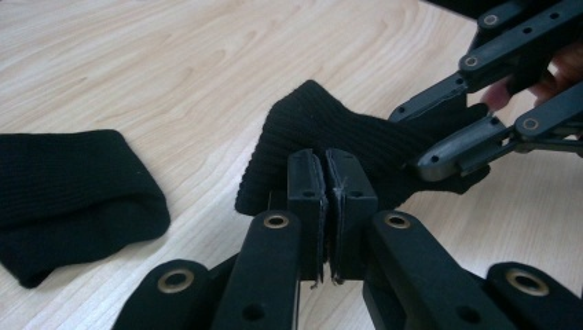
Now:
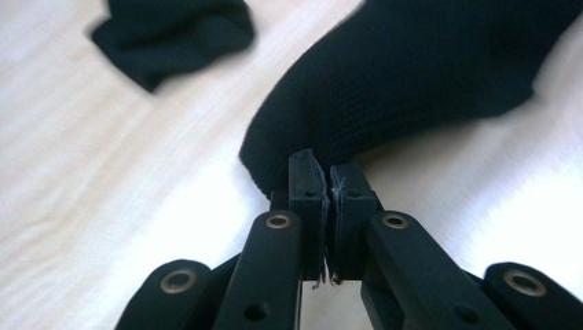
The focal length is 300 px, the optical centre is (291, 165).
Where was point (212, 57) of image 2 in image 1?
[118, 246]
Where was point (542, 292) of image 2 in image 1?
on the gripper
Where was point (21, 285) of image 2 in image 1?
out of view
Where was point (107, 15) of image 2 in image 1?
out of view
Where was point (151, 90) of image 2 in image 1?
[33, 281]
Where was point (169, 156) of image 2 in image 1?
out of view
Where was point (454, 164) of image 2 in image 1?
out of view
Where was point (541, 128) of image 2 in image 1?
out of view
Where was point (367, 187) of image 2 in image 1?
on the gripper
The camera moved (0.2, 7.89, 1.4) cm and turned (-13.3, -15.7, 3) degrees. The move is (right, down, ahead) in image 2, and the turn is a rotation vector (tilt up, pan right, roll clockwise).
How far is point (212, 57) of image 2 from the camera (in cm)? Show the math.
In image 1: (118, 246)
Lens distortion: small
Corrected for the turn = (118, 246) rotated by (13.3, 15.7, -3) degrees = (221, 175)
Disparity in y = 175 - 57 = 118 px
Pixels from centre = 175 - 165 = 10 px
Depth = (focal length · move down - pixels from centre · move ahead) / disparity = (300 · 7.89 - 10 · 1.4) / 118 = (2367 - 14) / 118 = 2353 / 118 = 19.9 cm
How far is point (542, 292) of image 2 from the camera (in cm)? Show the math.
In image 1: it moves with the camera, so can't triangulate
Depth ≈ 5.5 cm
